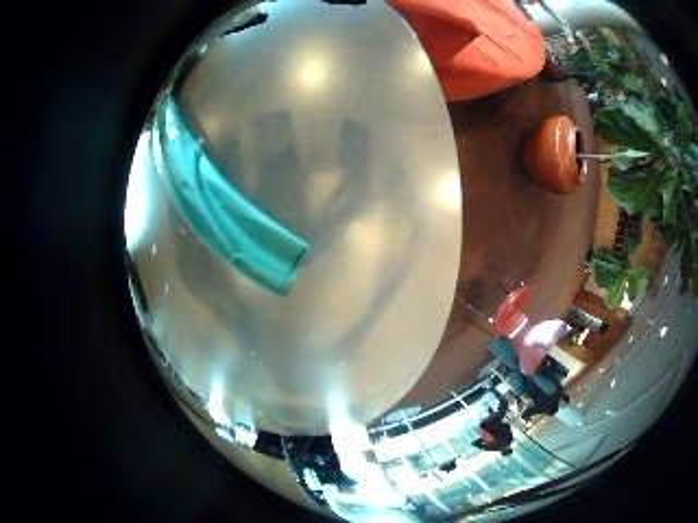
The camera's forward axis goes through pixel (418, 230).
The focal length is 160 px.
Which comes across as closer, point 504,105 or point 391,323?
point 391,323

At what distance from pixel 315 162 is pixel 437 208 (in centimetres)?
9.1

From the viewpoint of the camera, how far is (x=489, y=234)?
1.285 metres

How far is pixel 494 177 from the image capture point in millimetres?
1167

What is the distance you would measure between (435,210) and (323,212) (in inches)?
3.13

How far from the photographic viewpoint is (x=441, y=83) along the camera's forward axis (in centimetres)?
56.7

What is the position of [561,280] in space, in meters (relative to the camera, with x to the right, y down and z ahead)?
(2.885, 1.006, 2.541)

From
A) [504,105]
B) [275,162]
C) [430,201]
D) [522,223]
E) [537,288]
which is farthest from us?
[537,288]

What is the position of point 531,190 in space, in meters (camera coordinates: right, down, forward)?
(1.140, -0.401, 1.431)

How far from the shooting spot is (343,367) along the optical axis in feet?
0.398

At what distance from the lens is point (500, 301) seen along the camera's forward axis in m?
1.645

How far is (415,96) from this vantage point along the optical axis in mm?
98

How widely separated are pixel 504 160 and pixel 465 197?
1.712 ft

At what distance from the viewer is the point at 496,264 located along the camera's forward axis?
1423mm

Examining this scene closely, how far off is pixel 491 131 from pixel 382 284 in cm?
136.9

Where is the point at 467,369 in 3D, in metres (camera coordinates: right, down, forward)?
(0.713, 2.015, 1.852)

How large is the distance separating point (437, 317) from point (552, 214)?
2397mm

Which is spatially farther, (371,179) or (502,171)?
(502,171)

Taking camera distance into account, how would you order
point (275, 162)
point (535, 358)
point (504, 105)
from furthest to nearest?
point (504, 105) > point (535, 358) > point (275, 162)

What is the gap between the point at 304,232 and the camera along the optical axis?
9.0cm

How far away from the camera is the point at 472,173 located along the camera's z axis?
1.072 metres

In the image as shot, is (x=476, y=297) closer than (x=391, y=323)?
No

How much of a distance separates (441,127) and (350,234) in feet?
0.340
